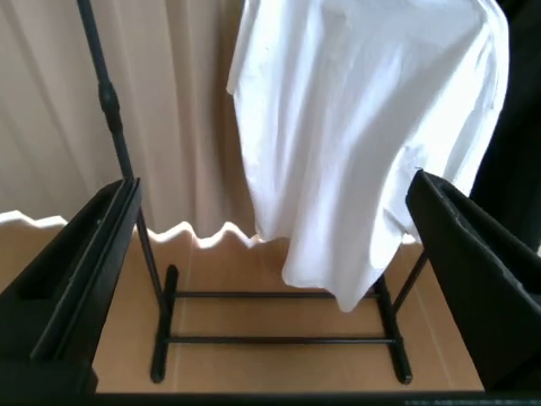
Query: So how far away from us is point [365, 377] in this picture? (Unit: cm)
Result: 117.6 cm.
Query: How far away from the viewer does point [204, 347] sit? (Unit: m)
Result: 1.217 m.
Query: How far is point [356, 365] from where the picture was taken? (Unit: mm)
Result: 1201 mm.
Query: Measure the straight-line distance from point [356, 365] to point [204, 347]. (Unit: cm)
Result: 50.4 cm.
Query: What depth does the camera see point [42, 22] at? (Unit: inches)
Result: 24.5 in.
